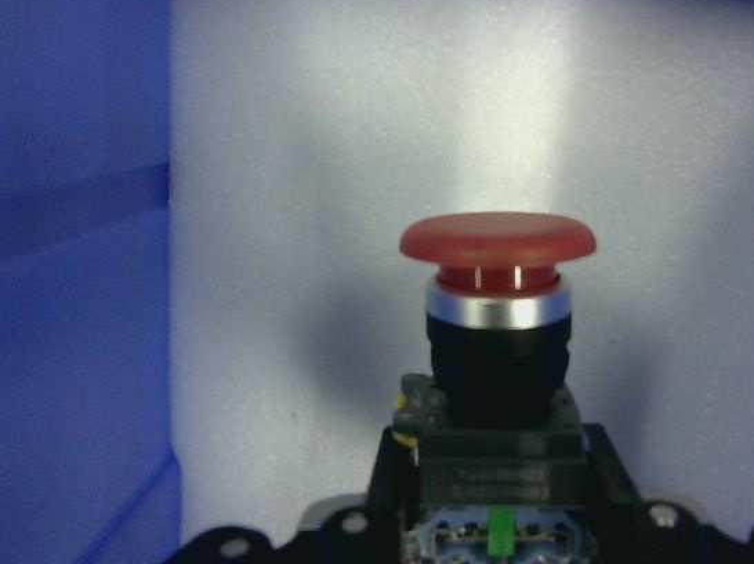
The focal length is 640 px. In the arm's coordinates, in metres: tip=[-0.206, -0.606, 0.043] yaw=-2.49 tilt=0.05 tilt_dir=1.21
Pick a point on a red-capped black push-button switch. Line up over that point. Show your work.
Red-capped black push-button switch: pixel (497, 316)
Spot straight below the gripper: (491, 463)
Gap right in the image: about 0.002 m
Gap up in the image: about 0.045 m
Image right, in the arm's axes = (cos(yaw), sin(yaw)) = (cos(-2.49), sin(-2.49)) = (-0.795, -0.606)
Image up, in the arm's axes = (-sin(yaw), cos(yaw)) = (0.606, -0.795)
Move = gap right * image right + gap up * image up = 0.002 * (-0.795, -0.606) + 0.045 * (0.606, -0.795) = (0.026, -0.037) m
New position = tip + move = (-0.206, -0.606) + (0.026, -0.037) = (-0.180, -0.643) m
Distance to move = sqrt(0.026^2 + (-0.037)^2) = 0.045 m
Lined up before the move (within 0.02 m)? 0.045 >= 0.02, so no
